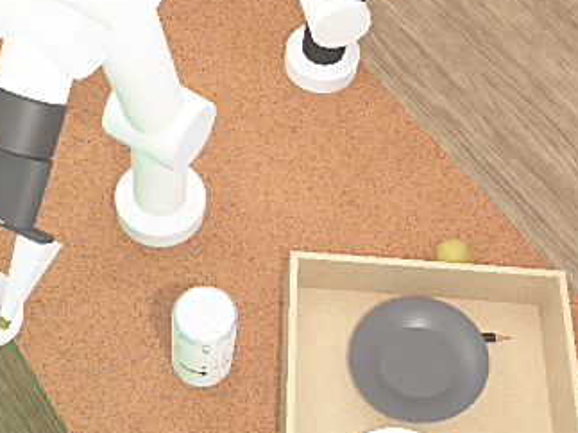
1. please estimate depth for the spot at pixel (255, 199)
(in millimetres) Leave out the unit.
1216
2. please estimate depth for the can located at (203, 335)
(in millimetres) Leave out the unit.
988
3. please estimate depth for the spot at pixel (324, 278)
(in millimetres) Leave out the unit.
1138
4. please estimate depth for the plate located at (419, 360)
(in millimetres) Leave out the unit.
1099
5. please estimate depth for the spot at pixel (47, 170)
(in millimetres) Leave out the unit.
814
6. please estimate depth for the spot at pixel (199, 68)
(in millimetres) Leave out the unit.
1308
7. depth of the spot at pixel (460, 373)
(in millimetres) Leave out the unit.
1087
